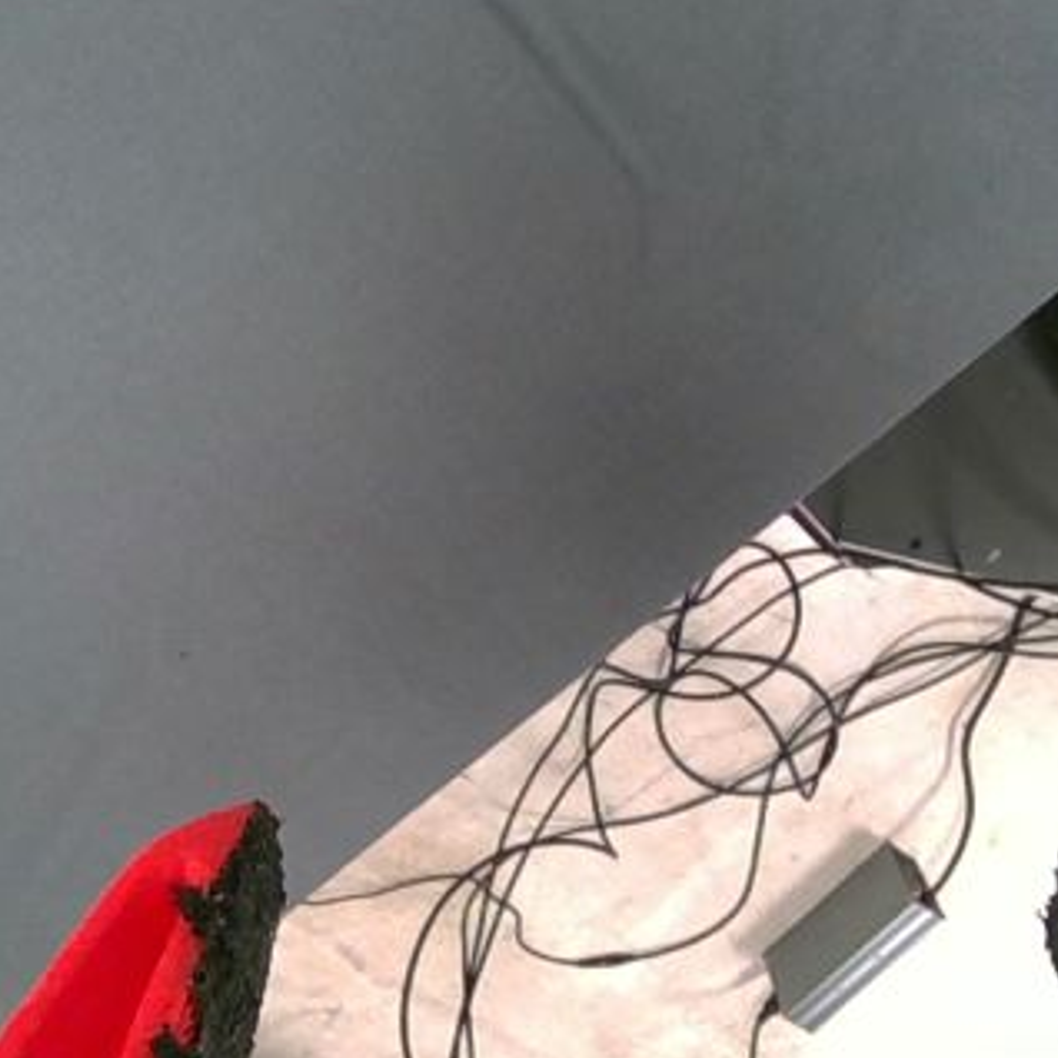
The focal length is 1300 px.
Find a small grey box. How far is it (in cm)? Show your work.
Position in the image: (876, 913)
Edge pixels: (777, 1001), (921, 873)
Apparent size = √((921 − 777)² + (1001 − 873)²) = 193 px
True size ≈ 22.2 cm
Distance = focal length × true size / apparent size = 1300 × 22.2 / 193 = 149.5 cm
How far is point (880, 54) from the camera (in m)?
0.215
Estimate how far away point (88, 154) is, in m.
0.211
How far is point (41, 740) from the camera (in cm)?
26.0
